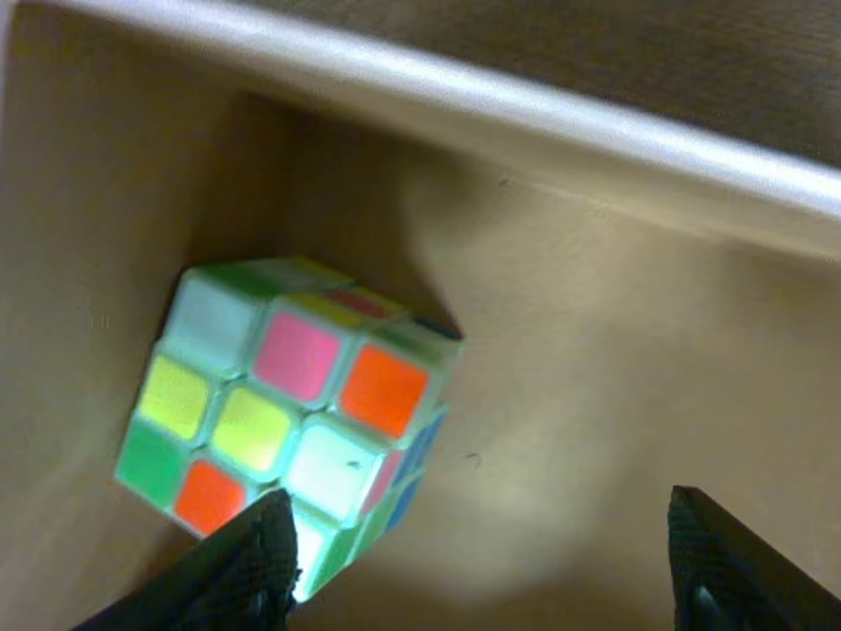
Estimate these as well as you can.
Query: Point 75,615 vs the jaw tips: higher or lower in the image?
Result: Lower.
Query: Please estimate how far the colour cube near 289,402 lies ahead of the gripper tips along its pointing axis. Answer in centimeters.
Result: Approximately 2.7 cm.
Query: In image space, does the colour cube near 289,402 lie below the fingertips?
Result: No.
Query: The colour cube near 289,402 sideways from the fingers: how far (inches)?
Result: Left: 1.4 in.
